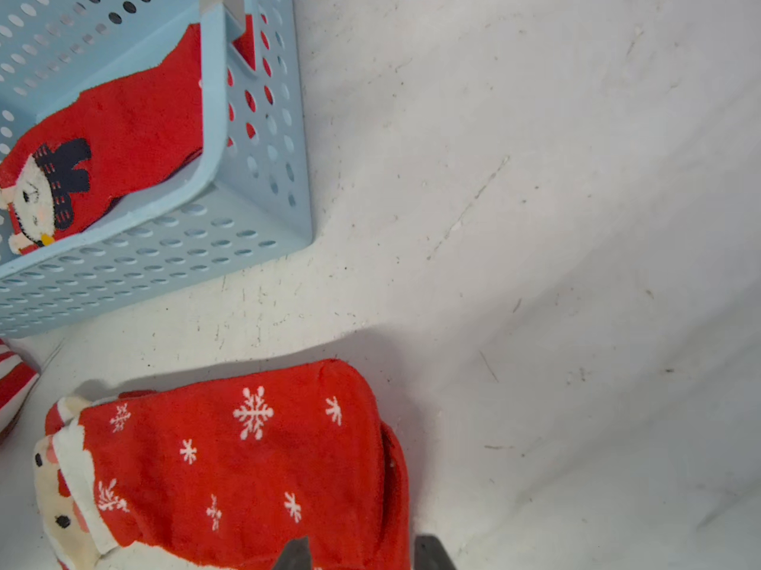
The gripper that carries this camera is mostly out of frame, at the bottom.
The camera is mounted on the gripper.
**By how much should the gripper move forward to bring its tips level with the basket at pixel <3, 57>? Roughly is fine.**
~294 millimeters

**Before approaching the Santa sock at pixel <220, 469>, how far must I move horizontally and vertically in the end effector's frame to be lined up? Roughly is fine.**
left: 68 millimeters; down: 55 millimeters

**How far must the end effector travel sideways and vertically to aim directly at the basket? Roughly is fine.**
left: 273 millimeters; up: 127 millimeters

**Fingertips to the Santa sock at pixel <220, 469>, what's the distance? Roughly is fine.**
~121 millimeters

